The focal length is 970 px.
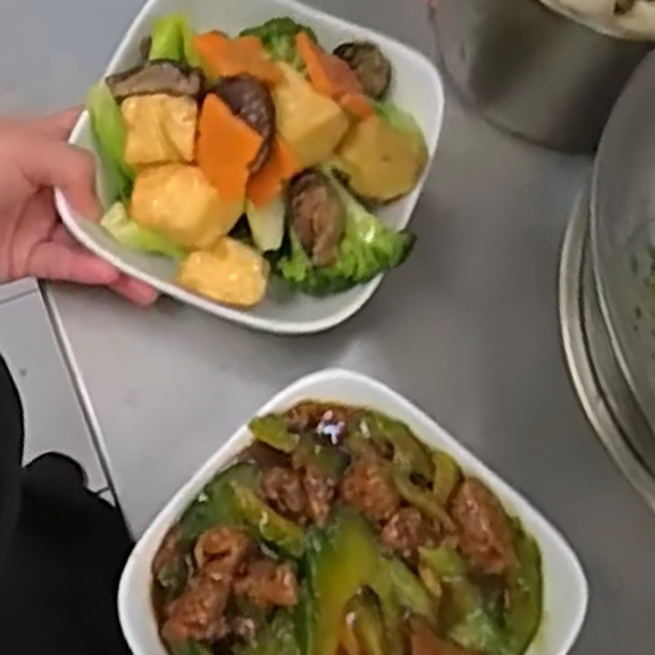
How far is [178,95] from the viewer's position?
1.306 feet

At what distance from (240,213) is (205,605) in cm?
16.0

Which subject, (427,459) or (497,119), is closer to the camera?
(427,459)

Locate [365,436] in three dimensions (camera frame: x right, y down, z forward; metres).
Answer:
(0.015, 0.045, 0.399)

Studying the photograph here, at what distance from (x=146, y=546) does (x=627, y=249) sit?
9.17 inches

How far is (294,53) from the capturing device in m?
0.419

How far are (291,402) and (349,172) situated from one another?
0.102 metres

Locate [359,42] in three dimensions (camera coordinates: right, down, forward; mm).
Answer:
(13, -129, 451)

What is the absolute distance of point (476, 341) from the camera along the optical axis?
1.765 ft

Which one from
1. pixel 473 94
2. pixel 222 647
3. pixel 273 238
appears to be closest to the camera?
pixel 222 647

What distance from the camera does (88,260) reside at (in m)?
0.415

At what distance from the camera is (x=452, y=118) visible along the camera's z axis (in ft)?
1.644

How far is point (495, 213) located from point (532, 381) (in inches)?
3.55

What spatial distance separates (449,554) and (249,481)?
0.276 ft

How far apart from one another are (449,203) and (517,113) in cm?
5.8

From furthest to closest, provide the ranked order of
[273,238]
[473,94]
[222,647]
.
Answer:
[473,94] > [273,238] > [222,647]

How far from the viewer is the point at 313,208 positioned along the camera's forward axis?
1.328 ft

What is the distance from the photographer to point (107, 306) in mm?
457

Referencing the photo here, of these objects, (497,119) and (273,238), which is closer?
(273,238)

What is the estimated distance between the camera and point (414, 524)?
15.15 inches

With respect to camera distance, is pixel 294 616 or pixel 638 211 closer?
pixel 294 616

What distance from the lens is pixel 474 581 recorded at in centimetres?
39.2

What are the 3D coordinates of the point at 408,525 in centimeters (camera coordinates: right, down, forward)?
(3.1, 7.8, 38.4)
